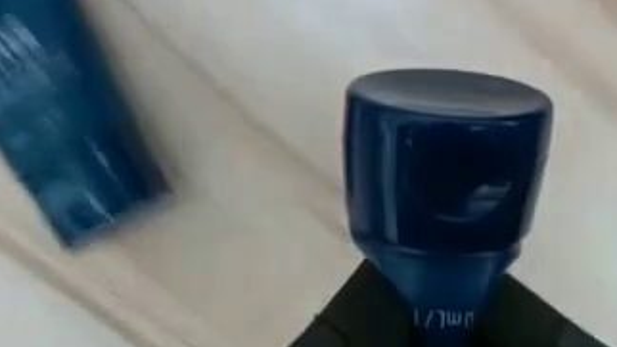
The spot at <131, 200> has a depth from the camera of 15.3 cm.
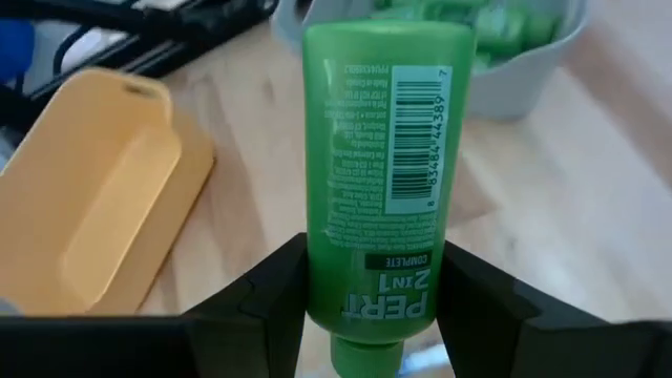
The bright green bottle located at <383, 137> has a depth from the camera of 7.3 cm.
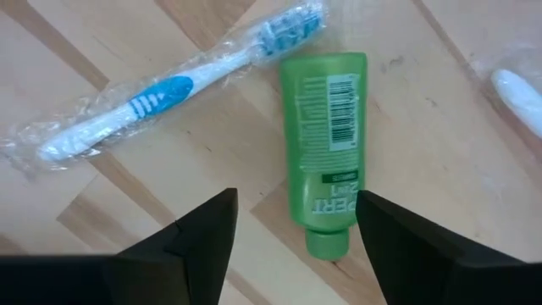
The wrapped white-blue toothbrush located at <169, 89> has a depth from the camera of 13.0 cm.
